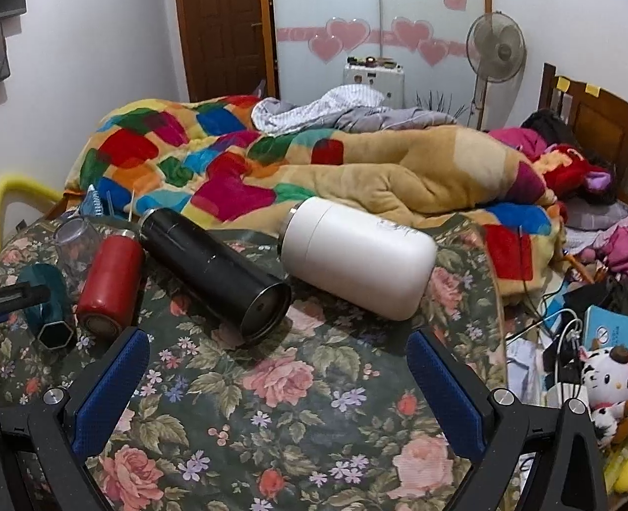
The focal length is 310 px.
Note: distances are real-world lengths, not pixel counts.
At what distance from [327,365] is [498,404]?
0.654ft

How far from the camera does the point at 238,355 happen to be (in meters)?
0.26

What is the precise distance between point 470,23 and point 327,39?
3.396ft

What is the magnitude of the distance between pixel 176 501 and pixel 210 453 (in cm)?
5.2

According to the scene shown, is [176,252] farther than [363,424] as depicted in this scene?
Yes

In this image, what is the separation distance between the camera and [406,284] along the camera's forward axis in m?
0.24

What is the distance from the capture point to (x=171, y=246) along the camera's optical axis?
28.8 cm

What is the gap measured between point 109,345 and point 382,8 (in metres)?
2.18

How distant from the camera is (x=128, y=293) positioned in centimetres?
26.1

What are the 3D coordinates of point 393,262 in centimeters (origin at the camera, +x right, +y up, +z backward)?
(6.5, -0.6, -24.6)

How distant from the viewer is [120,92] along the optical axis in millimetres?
1581

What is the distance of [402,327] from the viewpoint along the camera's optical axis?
0.933ft

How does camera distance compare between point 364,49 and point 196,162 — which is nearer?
point 196,162

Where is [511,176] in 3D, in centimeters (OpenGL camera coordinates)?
(43.7, 16.3, -55.2)

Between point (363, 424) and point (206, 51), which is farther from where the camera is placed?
point (206, 51)

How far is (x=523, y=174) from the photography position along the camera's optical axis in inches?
21.65

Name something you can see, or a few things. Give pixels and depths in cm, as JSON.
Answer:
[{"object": "white flask", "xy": [359, 255], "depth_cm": 25.6}]

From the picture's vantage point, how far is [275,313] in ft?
0.93
